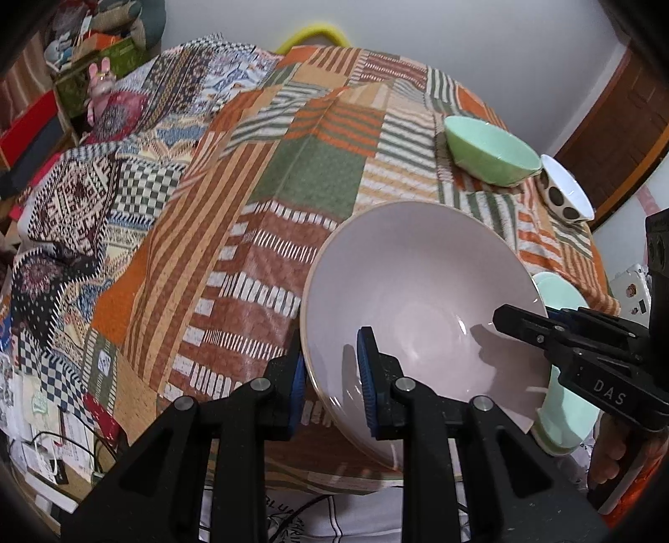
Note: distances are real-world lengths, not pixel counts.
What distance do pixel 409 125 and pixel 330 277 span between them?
29.4 centimetres

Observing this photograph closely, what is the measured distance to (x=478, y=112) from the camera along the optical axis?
1.764ft

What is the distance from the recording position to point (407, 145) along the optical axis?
11.32 inches

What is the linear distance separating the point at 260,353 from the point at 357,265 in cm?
8.3

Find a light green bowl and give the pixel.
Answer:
[489,150]

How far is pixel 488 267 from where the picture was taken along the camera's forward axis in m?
0.158

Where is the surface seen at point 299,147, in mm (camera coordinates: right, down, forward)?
(-37, -126, 241)

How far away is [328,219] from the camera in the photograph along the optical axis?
0.208 meters

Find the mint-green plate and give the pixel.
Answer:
[565,397]

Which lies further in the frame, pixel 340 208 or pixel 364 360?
pixel 340 208

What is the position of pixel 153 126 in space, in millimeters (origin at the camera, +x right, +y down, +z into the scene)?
(-433, -341, 424)

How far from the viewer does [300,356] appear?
9.7 centimetres

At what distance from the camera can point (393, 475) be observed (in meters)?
0.121

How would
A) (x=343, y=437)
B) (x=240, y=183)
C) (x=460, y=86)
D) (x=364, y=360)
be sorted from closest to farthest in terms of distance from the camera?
(x=364, y=360) → (x=343, y=437) → (x=240, y=183) → (x=460, y=86)

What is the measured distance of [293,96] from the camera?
0.401 metres

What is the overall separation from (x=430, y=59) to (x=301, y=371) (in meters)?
1.696

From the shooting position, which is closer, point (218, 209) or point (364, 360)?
point (364, 360)

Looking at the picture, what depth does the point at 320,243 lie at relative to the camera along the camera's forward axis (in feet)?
0.640

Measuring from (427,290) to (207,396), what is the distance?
16.4 cm
